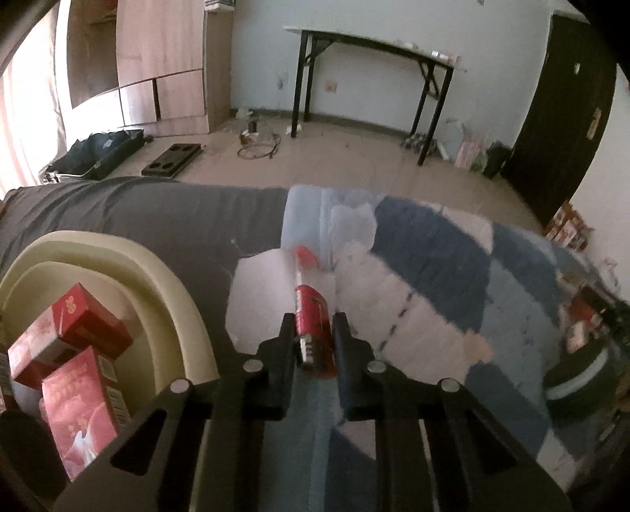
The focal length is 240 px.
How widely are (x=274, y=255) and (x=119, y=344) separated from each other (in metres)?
0.126

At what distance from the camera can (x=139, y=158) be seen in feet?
3.567

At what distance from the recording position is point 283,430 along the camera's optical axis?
0.103 metres

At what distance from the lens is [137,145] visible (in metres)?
1.135

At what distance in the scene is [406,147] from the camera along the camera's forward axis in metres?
1.478

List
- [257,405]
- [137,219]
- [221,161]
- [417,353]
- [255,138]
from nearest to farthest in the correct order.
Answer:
[257,405] < [417,353] < [137,219] < [221,161] < [255,138]

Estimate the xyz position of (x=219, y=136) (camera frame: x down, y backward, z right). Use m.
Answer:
(-0.758, -1.288, -0.574)

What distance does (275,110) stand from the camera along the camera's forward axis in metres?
1.540

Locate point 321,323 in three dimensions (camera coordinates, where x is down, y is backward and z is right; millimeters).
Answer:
(31, -113, 5)

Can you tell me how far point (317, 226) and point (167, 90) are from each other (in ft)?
5.284

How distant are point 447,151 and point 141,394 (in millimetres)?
1981

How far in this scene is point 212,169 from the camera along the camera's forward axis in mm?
1040

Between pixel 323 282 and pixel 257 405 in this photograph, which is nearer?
pixel 257 405

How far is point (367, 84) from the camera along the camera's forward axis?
1.340 metres

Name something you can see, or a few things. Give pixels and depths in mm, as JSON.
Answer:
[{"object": "cream basin", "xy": [173, 299], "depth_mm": 111}, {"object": "small red box", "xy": [312, 329], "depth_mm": 108}, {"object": "quilt", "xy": [433, 252], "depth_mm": 178}]

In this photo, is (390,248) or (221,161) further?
(221,161)

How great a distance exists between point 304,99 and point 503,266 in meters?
1.750

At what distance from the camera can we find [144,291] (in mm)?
120
